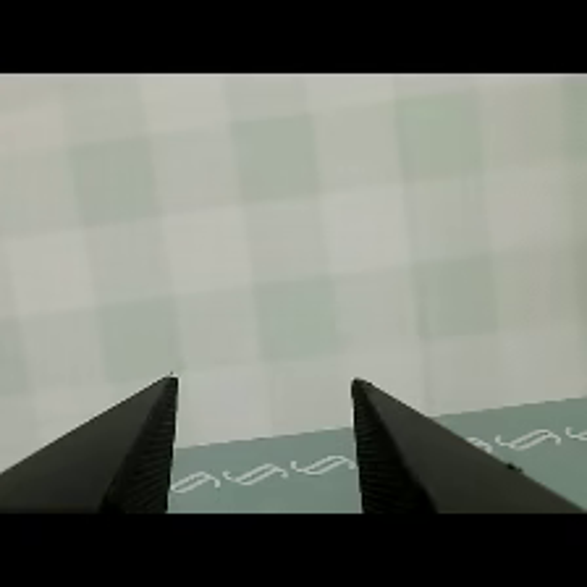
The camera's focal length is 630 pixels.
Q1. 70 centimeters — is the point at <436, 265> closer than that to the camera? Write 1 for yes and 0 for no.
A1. 1

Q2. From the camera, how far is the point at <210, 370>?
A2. 32.1 centimeters

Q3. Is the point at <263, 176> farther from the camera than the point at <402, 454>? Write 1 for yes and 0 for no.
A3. 1

